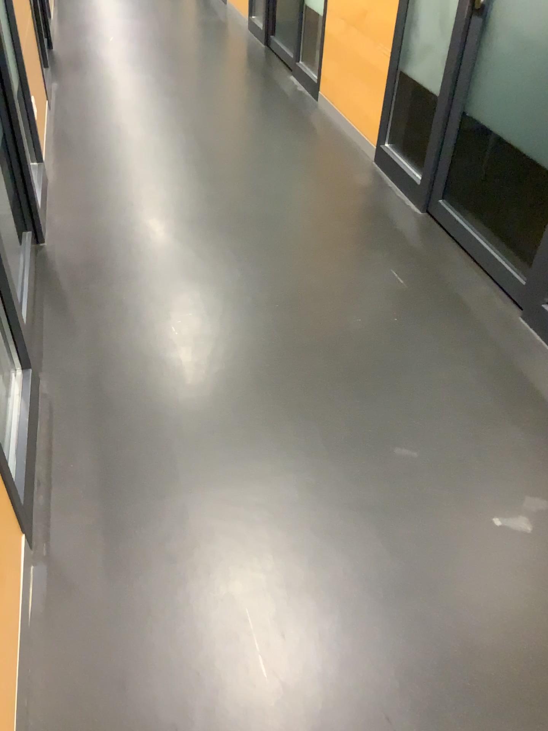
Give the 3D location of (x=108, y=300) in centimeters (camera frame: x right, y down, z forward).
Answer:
(-63, -22, 235)

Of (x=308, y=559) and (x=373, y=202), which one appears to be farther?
(x=373, y=202)

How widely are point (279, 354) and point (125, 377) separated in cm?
53

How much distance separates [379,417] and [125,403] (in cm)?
81

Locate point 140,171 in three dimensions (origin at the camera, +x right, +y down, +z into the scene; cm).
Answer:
(-72, -100, 328)

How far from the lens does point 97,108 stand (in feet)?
13.4

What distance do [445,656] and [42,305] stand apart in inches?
70.5

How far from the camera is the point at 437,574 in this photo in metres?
1.51

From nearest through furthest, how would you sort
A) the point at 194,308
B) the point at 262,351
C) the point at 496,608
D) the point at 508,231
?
the point at 496,608 < the point at 262,351 < the point at 194,308 < the point at 508,231

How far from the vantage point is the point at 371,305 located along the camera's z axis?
2.40 meters

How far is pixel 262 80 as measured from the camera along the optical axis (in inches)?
185

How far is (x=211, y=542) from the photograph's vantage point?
156 cm

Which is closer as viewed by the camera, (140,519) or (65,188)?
(140,519)

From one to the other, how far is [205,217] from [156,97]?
187 centimetres

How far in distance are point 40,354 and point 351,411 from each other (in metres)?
1.04

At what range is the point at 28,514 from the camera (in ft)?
4.84

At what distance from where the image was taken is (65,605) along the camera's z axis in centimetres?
141

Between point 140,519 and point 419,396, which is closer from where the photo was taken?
point 140,519

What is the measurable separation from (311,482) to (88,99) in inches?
141

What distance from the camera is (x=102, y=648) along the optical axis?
1334 mm

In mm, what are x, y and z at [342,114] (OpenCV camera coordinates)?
(447, -1561, 3904)

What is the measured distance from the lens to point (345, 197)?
315 centimetres

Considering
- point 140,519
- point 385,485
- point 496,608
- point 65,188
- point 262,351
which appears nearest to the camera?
point 496,608
